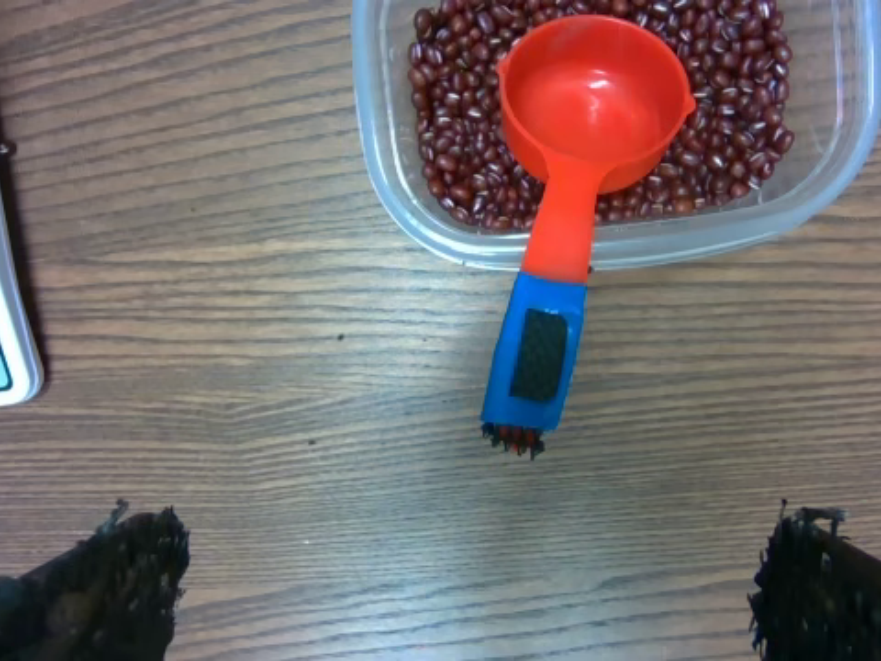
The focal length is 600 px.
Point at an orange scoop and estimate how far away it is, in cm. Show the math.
Position in the image: (597, 98)
Edges: (502, 98), (633, 181)
Size in pixels = sqrt((633 - 502)**2 + (181 - 98)**2) = 155 px
True size ~ 5.5 cm
Distance = focal length * true size / size in pixels = 600 * 5.5 / 155 = 21.3 cm
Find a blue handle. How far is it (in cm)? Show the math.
Position in the image: (547, 296)
Edges: (519, 424), (551, 281)
Size in pixels = sqrt((551 - 519)**2 + (424 - 281)**2) = 147 px
True size ~ 4.3 cm
Distance = focal length * true size / size in pixels = 600 * 4.3 / 147 = 17.6 cm
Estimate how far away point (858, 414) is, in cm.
25.9
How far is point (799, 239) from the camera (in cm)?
25.3
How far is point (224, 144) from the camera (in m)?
0.264
